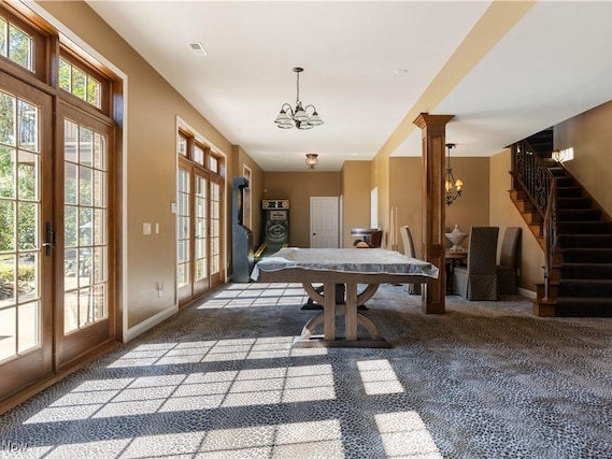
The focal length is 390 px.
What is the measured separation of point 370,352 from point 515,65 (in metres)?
2.75

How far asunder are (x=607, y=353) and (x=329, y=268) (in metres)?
2.50

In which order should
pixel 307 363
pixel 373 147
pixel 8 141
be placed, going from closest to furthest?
pixel 8 141
pixel 307 363
pixel 373 147

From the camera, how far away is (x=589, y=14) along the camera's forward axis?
251 centimetres

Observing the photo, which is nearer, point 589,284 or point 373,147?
point 589,284

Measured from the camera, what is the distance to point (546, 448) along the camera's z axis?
187 centimetres

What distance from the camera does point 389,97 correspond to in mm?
5183

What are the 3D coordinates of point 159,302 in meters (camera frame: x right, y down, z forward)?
(-1.63, 0.82, 4.39)

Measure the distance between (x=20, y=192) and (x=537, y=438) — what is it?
3270 mm

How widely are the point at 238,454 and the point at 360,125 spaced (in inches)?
224

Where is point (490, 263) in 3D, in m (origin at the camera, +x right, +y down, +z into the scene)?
(2.72, 0.51, 5.71)

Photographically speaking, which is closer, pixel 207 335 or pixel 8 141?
pixel 8 141

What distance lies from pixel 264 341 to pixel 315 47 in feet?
9.22

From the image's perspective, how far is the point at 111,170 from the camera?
3545mm

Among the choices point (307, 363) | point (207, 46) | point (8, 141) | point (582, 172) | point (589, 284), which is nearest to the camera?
point (8, 141)

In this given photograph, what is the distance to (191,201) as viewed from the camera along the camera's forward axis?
5753 millimetres

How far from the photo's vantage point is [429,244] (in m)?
4.90

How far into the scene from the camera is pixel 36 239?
8.58 feet

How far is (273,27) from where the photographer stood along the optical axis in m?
3.34

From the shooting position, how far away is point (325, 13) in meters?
3.11

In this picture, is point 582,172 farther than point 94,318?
Yes

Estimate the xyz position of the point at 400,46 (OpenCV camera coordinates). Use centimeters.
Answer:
(90, -173, 369)

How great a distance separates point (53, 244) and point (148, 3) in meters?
1.94
